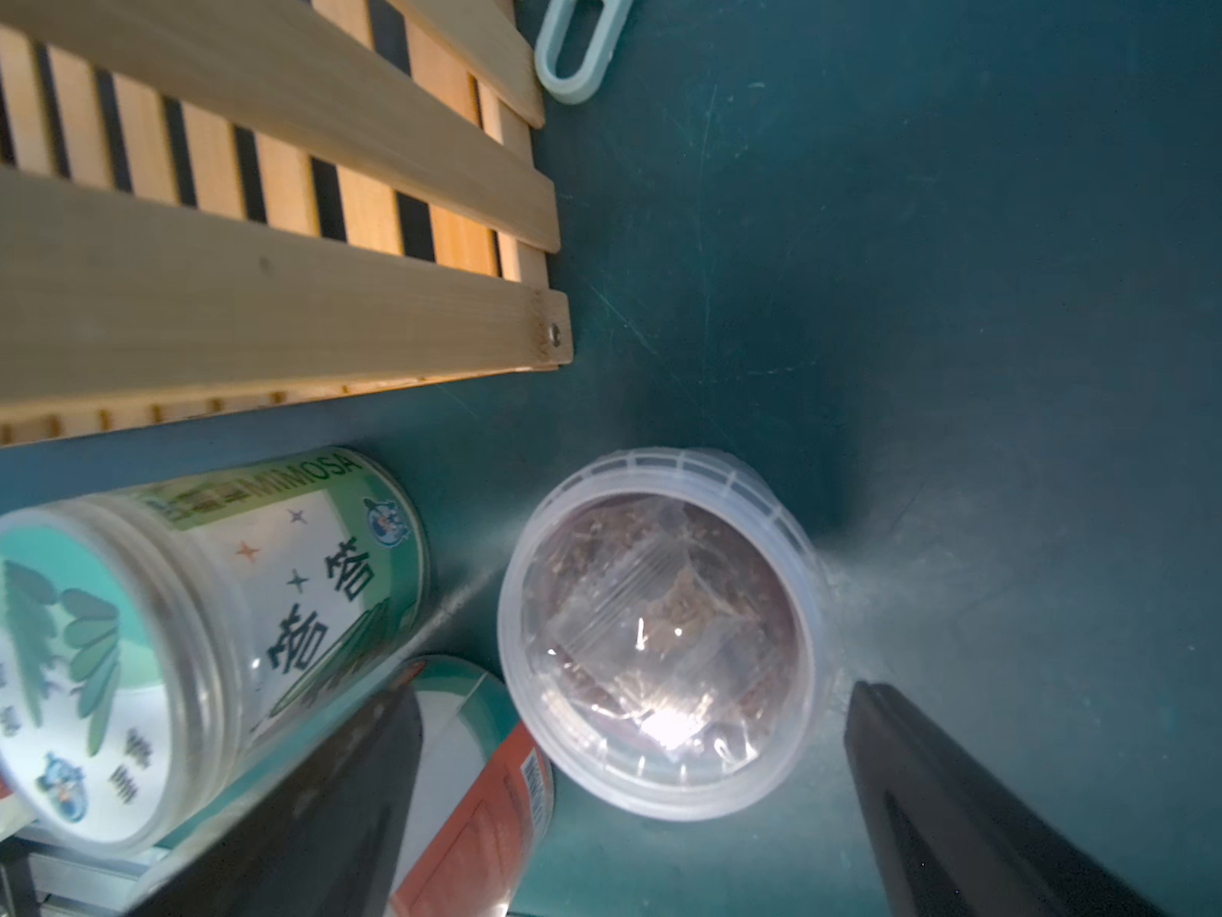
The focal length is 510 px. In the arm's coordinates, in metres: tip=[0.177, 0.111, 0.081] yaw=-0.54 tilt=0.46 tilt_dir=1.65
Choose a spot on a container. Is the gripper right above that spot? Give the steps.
Container: at (169, 613)
Going straight down, the gripper lands at: (693, 575)
Offset right in the picture ≈ -0.109 m
Offset up in the picture ≈ 0.008 m (as if seen from straight overhead; perspective puts the point's pixel below the landing spot)
Picture right, in the arm's axes = (cos(yaw), sin(yaw)) = (cos(-0.54), sin(-0.54)) = (0.858, -0.514)
Picture up, in the arm's axes = (-sin(yaw), cos(yaw)) = (0.514, 0.858)
Move = offset right * picture right + offset up * picture up = -0.109 * (0.858, -0.514) + 0.008 * (0.514, 0.858) = (-0.089, 0.063) m
Target = tip + move = (0.177, 0.111) + (-0.089, 0.063) = (0.088, 0.174) m
Distance to move = sqrt((-0.089)^2 + 0.063^2) = 0.109 m
Lined up (within 0.02 m)? 0.109 >= 0.02, so no
